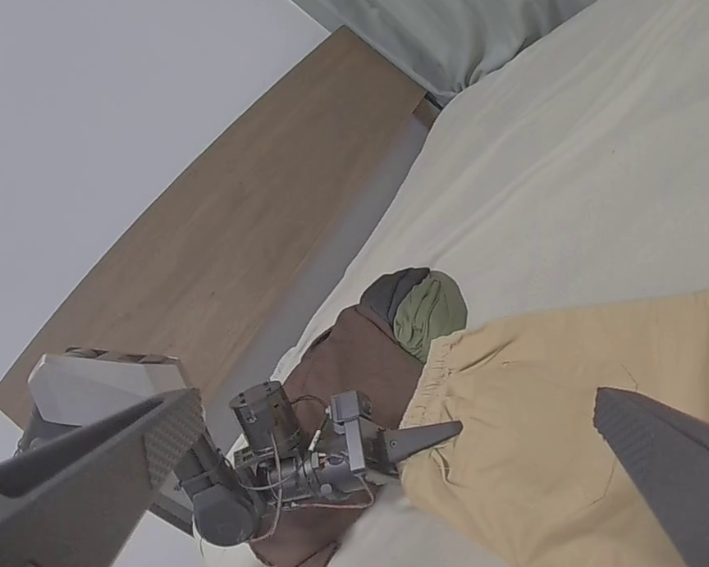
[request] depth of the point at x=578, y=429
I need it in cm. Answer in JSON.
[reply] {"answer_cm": 28.9}
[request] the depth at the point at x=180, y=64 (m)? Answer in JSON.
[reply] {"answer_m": 1.108}
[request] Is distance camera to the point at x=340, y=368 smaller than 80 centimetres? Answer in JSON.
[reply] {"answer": true}
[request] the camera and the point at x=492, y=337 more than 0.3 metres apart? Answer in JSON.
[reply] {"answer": true}
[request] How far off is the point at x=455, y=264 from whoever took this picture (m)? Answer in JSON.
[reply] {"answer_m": 0.660}
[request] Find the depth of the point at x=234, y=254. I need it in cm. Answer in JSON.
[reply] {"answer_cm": 105.9}
